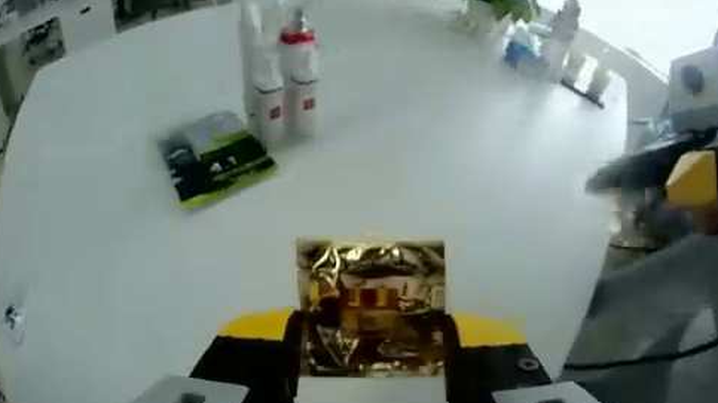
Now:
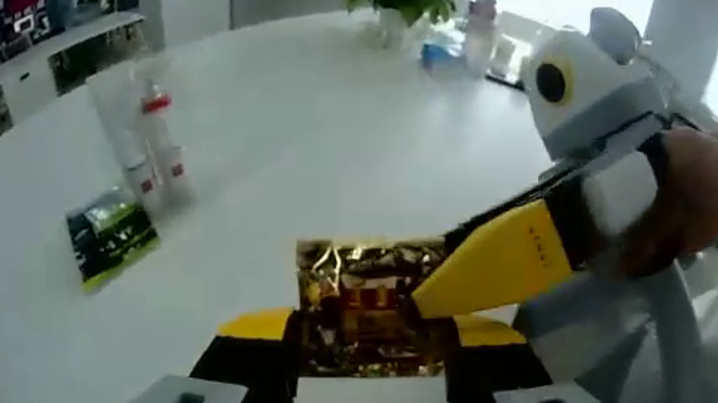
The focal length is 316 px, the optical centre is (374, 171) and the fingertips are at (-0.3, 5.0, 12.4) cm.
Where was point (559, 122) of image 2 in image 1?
[692, 108]
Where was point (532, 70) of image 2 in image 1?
[678, 68]
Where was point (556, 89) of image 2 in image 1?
[697, 85]
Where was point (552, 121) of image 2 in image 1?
[687, 105]
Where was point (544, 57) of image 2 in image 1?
[689, 61]
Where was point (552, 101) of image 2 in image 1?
[691, 92]
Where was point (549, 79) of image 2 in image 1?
[692, 76]
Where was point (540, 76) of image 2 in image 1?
[685, 73]
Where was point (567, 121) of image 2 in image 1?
[697, 109]
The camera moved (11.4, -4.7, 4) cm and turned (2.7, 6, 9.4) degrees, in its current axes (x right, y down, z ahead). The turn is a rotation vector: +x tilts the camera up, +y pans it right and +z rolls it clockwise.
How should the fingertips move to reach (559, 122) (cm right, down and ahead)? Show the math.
Same point in image 1: (692, 108)
Lens distortion: too large to triangulate
Depth by eye ≈ 14.9 cm
Right of the camera ≈ 10.1 cm
Down from the camera ≈ -2.6 cm
From the fingertips = (right, down, depth) − fingertips = (10.1, -2.6, 14.9) − (-0.3, 5.0, 12.4) = (10.4, -7.6, 2.5) cm
Is that point where the fingertips would close? no
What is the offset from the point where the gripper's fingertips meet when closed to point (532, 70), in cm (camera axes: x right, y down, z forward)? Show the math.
Same point in image 1: (678, 68)
Lens distortion: too large to triangulate
Depth by eye ≈ 15.9 cm
Right of the camera ≈ 9.2 cm
Down from the camera ≈ -5.8 cm
From the fingertips = (right, down, depth) − fingertips = (9.2, -5.8, 15.9) − (-0.3, 5.0, 12.4) = (9.5, -10.8, 3.5) cm
Is that point where the fingertips would close? no
